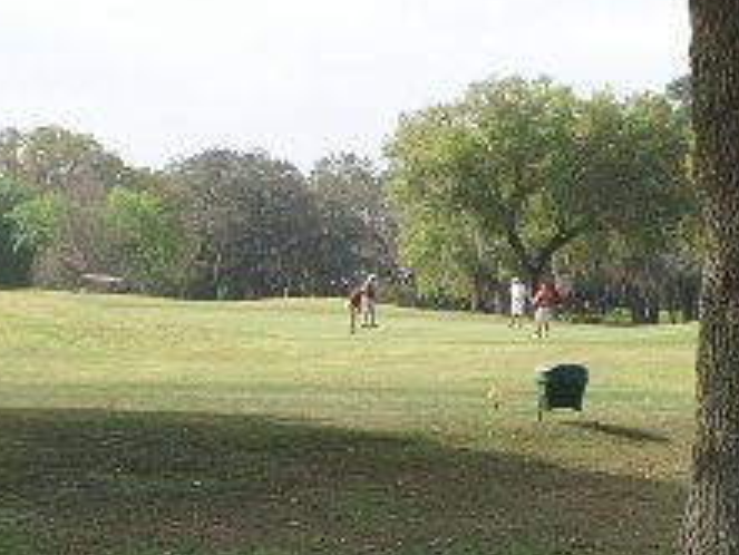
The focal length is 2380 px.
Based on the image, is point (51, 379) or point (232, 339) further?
point (232, 339)

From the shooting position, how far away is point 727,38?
389 inches

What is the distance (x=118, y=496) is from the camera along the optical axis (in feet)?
73.4

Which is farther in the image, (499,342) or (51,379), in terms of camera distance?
(499,342)

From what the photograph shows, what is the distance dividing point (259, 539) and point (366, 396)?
1644cm

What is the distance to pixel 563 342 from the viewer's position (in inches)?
2092

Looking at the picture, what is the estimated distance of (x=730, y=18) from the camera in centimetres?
989

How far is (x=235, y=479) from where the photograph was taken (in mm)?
23431

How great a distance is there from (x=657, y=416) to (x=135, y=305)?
4326 cm

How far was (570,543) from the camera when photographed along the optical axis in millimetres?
20216

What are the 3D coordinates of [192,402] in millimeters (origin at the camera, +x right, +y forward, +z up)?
(-2455, 33054, -1740)

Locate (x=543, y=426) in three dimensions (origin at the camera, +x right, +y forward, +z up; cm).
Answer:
(201, 2744, -172)

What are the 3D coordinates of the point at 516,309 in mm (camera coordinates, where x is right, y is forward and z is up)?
(4196, 67904, -908)

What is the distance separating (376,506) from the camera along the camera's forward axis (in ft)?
73.5

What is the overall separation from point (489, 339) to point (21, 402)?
23.1 meters

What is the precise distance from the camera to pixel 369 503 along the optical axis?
22.6 meters

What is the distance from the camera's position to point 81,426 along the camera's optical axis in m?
26.1

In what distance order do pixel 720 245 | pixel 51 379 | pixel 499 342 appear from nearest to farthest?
pixel 720 245 < pixel 51 379 < pixel 499 342

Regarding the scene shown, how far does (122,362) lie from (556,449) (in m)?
23.1

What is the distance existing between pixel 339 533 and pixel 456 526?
125 cm

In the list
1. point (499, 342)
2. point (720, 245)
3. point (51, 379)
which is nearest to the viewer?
point (720, 245)

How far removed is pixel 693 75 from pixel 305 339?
4599 cm

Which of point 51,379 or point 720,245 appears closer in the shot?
point 720,245
